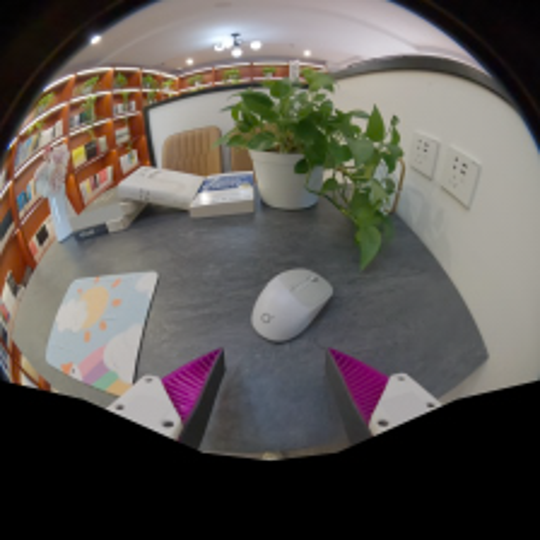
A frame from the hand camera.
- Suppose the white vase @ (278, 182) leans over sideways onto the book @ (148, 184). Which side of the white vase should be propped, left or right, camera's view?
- left
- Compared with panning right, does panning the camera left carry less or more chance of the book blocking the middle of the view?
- more
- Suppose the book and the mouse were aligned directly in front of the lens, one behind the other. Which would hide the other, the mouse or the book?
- the mouse
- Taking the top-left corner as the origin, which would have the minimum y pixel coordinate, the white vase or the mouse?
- the white vase
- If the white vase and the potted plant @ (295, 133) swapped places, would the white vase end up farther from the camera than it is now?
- no
